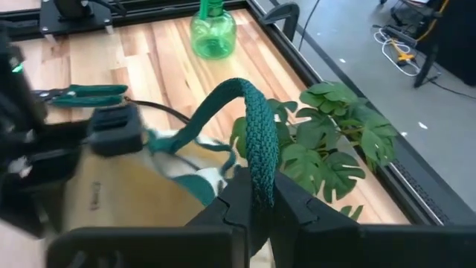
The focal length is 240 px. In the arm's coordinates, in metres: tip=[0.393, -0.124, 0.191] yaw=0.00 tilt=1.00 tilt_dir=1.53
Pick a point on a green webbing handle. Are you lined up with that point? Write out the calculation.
Green webbing handle: pixel (259, 179)
Spot straight below the gripper: (259, 176)
Gap right in the picture ≈ -0.004 m
Gap up in the picture ≈ -0.012 m
Picture right, in the arm's axes = (cos(yaw), sin(yaw)) = (cos(0.00), sin(0.00)) = (1.000, 0.000)
Picture up, in the arm's axes = (-sin(yaw), cos(yaw)) = (0.000, 1.000)
Move = gap right * picture right + gap up * picture up = -0.004 * (1.000, 0.000) + (-0.012) * (0.000, 1.000) = (-0.004, -0.012) m
Goal = tip + move = (0.393, -0.124) + (-0.004, -0.012) = (0.389, -0.136) m
Distance to move = sqrt((-0.004)^2 + (-0.012)^2) = 0.013 m
Lined up (within 0.02 m)? 0.013 < 0.02, so yes
